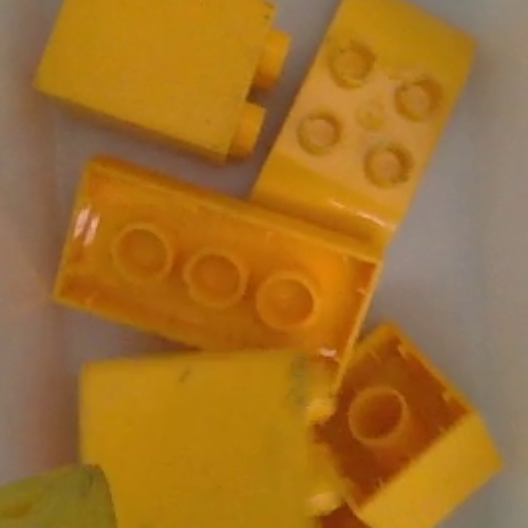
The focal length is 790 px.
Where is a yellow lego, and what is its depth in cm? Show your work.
Location: (158, 46)
Edges: (61, 12), (266, 89)
Size in pixels = √((266 − 61)² + (89 − 12)²) = 219 px
Physical size ≈ 4.3 cm
Distance = focal length × physical size ÷ size in pixels = 790 × 4.3 ÷ 219 = 15.5 cm
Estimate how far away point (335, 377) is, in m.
0.162
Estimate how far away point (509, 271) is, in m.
0.173
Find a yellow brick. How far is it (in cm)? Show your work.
Location: (208, 269)
Edges: (71, 227), (361, 319)
Size in pixels = √((361 − 71)² + (319 − 227)²) = 304 px
Physical size ≈ 6.3 cm
Distance = focal length × physical size ÷ size in pixels = 790 × 6.3 ÷ 304 = 16.4 cm
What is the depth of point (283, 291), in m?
0.164
